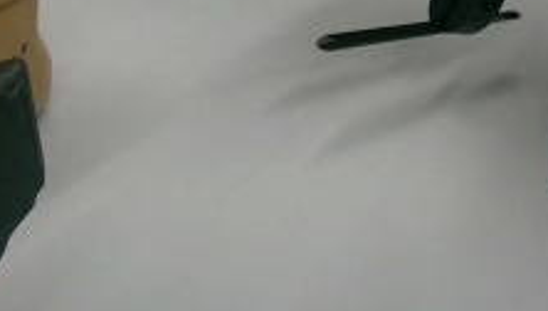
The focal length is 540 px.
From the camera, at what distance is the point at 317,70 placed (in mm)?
289

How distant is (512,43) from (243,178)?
0.805 feet

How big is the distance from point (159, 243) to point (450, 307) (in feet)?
0.326

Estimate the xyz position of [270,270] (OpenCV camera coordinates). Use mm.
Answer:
(-1, 38, 183)

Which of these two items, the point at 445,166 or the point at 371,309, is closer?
the point at 371,309

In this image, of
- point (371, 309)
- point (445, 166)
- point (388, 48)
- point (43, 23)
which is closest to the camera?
point (371, 309)

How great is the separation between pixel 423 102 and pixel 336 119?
57 millimetres

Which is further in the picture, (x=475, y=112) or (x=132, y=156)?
(x=475, y=112)

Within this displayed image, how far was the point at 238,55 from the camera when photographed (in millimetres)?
287

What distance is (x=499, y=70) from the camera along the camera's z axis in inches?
12.93

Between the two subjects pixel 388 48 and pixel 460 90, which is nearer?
pixel 460 90

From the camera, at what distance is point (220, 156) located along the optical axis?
222 millimetres

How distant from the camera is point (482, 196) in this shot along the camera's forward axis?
0.233 meters

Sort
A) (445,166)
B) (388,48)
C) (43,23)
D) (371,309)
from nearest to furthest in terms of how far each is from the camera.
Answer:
1. (371,309)
2. (445,166)
3. (43,23)
4. (388,48)

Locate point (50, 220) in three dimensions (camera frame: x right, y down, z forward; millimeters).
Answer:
(-75, 22, 181)

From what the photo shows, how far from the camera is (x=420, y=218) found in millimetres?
215

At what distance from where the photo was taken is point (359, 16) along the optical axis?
35.5cm

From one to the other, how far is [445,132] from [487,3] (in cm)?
6.9

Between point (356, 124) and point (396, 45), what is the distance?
97mm

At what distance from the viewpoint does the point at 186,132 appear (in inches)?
9.05

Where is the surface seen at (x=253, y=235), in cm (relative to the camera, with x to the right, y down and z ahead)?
(-0.8, 2.8, 19.3)

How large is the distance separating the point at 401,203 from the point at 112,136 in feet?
0.395

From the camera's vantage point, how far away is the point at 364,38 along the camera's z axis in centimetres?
24.5
